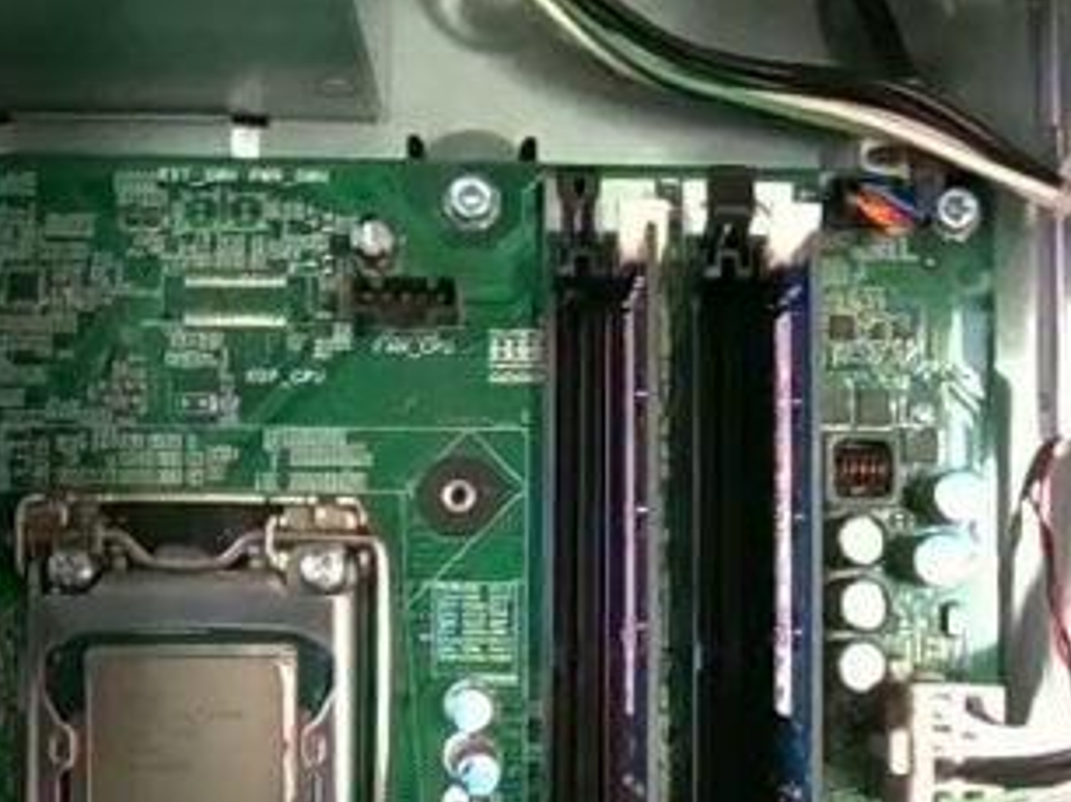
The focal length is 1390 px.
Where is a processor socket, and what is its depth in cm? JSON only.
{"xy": [194, 723], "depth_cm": 19.6}
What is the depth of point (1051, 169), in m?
0.197
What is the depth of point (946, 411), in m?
0.207
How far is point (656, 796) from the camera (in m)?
0.195
